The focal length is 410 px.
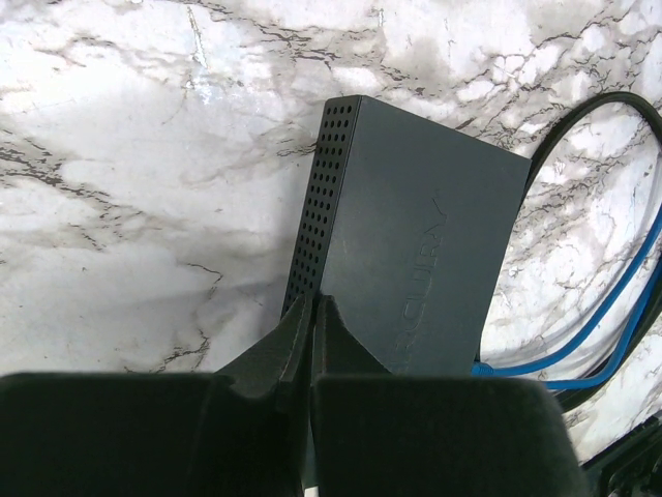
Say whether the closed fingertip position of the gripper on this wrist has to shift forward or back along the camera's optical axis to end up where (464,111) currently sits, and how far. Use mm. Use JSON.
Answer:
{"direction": "forward", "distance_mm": 46}

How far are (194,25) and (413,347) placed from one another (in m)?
0.149

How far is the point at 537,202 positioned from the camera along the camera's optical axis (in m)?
0.240

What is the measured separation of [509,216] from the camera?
0.189m

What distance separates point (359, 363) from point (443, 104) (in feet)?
0.476

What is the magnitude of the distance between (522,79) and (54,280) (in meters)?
0.227

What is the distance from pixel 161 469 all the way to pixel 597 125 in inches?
11.79

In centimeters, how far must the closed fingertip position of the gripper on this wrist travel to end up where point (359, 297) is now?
1.9

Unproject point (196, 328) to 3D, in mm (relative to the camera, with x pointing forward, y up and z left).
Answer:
(156, -29, 53)

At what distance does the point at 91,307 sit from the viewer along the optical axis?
136 mm

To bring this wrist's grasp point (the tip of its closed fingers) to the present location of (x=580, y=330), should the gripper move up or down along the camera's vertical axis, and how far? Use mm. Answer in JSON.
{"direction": "down", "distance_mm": 37}

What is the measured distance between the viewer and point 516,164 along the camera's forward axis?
0.600 feet

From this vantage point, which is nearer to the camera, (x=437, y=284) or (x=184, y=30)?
(x=184, y=30)

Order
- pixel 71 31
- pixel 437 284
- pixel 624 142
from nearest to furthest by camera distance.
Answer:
1. pixel 71 31
2. pixel 437 284
3. pixel 624 142

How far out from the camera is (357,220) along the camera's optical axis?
148 mm

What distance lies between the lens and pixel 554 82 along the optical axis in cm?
22.1

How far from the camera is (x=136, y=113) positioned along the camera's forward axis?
0.128 metres

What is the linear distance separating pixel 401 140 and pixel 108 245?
0.109 m

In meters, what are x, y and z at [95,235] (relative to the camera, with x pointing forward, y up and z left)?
(0.131, 0.006, 0.078)

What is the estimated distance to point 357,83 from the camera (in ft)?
0.536

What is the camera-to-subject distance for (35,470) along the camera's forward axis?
30mm

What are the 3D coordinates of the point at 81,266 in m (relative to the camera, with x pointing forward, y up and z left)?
(0.131, -0.004, 0.083)

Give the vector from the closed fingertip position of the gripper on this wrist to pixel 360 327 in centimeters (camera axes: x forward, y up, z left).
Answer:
(1.2, -1.1, -1.7)

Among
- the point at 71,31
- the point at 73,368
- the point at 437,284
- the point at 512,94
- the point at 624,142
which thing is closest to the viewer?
the point at 71,31

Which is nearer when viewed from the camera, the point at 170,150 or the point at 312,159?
the point at 170,150

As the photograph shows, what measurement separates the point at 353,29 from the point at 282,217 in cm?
7.8
